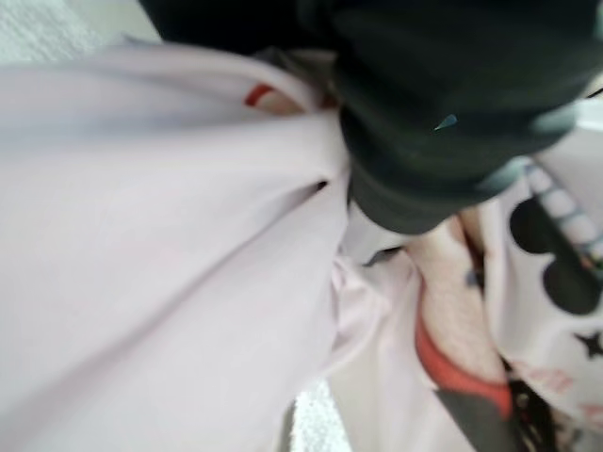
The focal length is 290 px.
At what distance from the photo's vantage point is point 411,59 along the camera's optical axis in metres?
0.07

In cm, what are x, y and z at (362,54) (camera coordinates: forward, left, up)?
(7.3, -1.3, 4.6)

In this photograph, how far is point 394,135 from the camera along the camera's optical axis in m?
0.08

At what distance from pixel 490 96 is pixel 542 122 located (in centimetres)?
2.0

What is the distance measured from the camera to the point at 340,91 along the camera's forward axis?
8.5 cm

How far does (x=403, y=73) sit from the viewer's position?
0.07 meters

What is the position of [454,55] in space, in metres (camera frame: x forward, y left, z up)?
(0.061, -0.030, 0.038)

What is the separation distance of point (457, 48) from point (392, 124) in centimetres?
2.2

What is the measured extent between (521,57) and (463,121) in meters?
0.02

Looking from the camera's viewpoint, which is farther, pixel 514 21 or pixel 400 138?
pixel 400 138

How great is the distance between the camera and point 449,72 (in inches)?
2.53

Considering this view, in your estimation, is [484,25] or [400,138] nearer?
[484,25]

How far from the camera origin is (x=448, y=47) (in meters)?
0.06

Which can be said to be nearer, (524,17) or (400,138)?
(524,17)

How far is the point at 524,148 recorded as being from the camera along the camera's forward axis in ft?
0.26

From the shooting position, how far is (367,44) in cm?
6.9

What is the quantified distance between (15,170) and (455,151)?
0.470 feet

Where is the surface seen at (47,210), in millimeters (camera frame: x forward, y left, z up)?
(104, 91, 11)

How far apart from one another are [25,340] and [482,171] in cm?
16.1

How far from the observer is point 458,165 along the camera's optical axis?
0.09 meters
